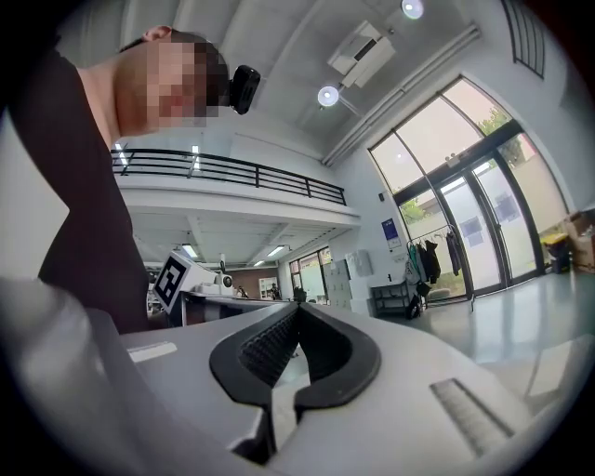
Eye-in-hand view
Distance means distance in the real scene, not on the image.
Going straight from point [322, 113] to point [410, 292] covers 5.30 metres.
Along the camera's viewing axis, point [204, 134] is 2.89 metres out.
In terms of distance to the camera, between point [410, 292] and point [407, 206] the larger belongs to point [407, 206].
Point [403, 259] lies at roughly 2.59 metres from the camera.
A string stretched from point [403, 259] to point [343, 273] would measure 1.47 metres.
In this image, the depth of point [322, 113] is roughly 3.51 metres.
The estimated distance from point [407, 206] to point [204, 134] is 5.50 metres.
